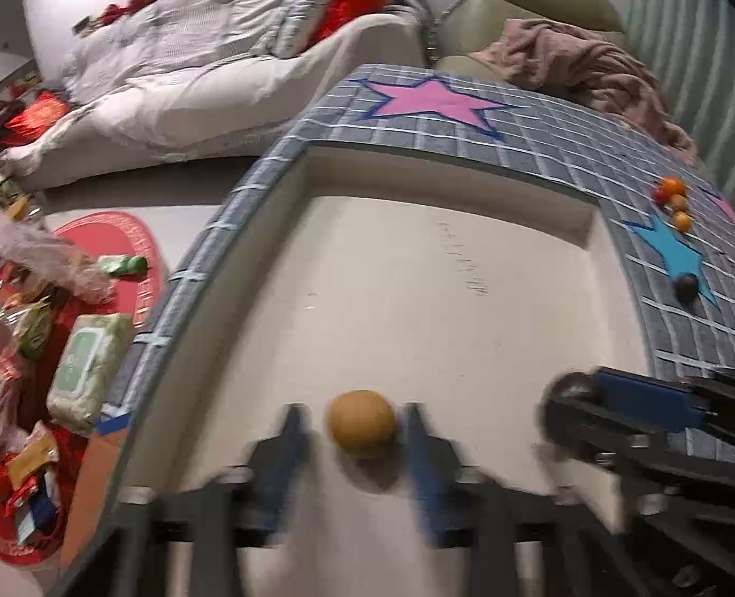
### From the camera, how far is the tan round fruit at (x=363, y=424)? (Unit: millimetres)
103 millimeters

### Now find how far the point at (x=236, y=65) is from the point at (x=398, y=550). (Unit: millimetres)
1252 millimeters

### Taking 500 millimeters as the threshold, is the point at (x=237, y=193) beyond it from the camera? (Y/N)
N

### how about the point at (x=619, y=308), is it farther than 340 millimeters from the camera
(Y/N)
N

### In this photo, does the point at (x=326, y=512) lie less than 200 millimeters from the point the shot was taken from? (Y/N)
Y

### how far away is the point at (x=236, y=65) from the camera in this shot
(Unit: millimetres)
851 millimeters

